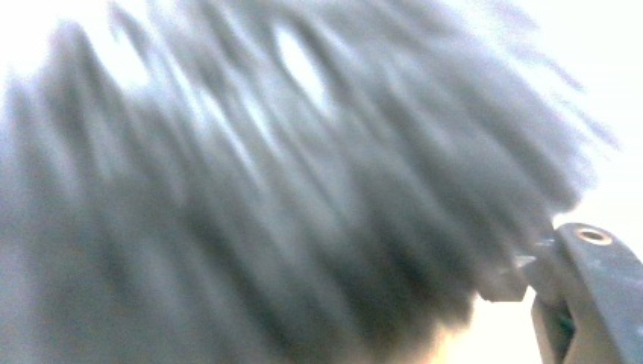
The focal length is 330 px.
how far pixel 567,334 from pixel 611,340
a) 1 cm
b) 4 cm
c) 2 cm
Answer:
c) 2 cm
Checking: how far is pixel 592,272 from my camera right now?
a) 6 cm
b) 9 cm
Answer:
a) 6 cm
Please report the distance between the lens and pixel 589,332.
Answer:
5 cm
Estimate the camera's range to pixel 611,340.
a) 1 cm
b) 4 cm
c) 8 cm
d) 2 cm
Answer:
b) 4 cm
quick q: pixel 567,334 under 3.1 cm from the cam?
a) No
b) Yes
Answer:
a) No
How far away does pixel 608,346 sit from the point where this was shot?
a) 4 cm
b) 9 cm
c) 6 cm
d) 13 cm
Answer:
a) 4 cm
